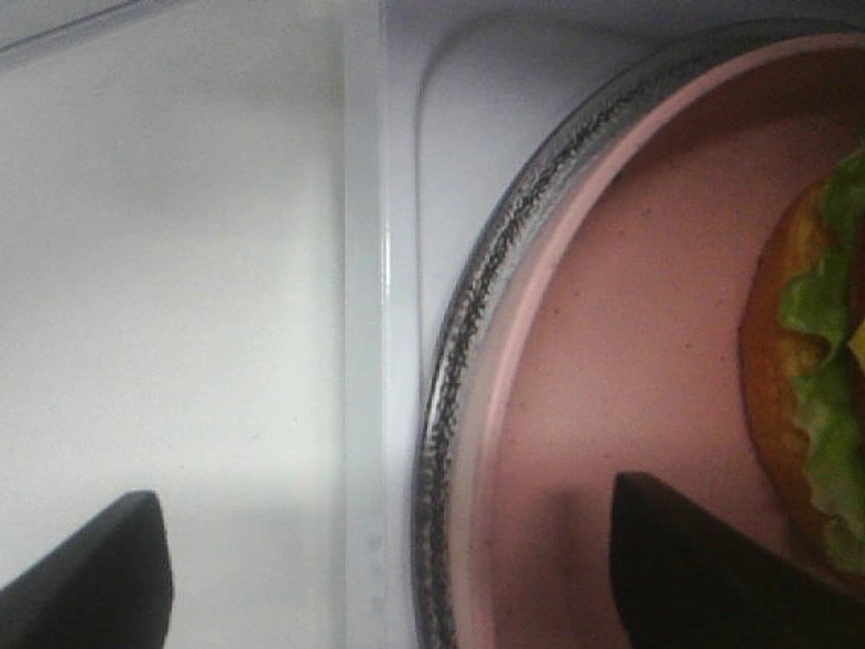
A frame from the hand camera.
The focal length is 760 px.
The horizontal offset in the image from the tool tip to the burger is 78 millimeters to the right.
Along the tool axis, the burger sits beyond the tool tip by 29 millimeters.
